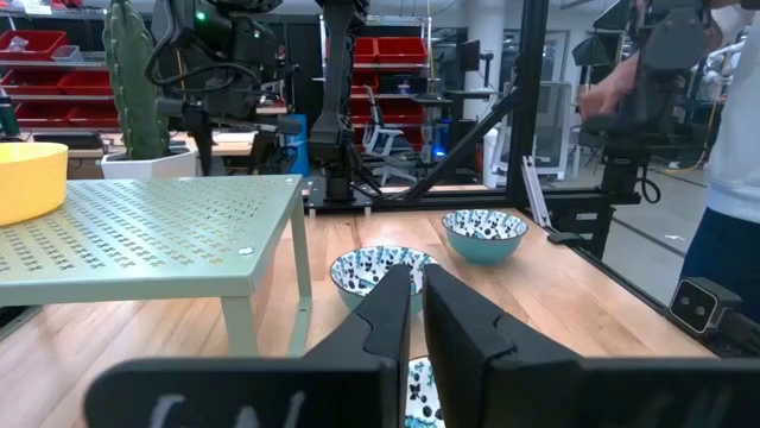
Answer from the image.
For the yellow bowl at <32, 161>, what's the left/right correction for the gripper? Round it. 26 cm to the left or so.
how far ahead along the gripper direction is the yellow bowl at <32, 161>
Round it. I'd say 17 cm.
